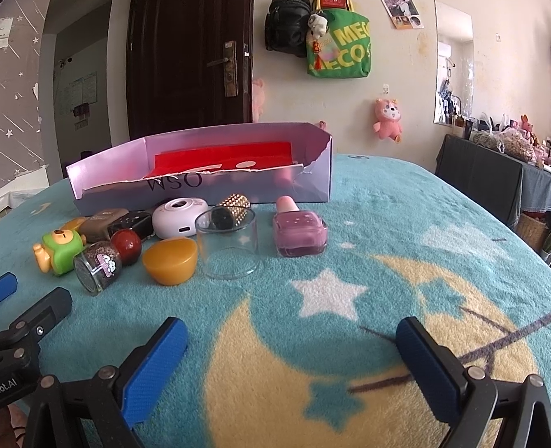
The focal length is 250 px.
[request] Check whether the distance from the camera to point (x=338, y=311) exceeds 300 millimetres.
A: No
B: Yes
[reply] A
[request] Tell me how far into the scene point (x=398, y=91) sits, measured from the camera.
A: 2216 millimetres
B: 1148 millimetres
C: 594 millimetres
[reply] B
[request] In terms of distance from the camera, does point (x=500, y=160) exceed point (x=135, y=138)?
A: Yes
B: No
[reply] B
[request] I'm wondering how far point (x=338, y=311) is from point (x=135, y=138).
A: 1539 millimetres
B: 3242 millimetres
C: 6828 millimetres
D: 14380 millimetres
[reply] A
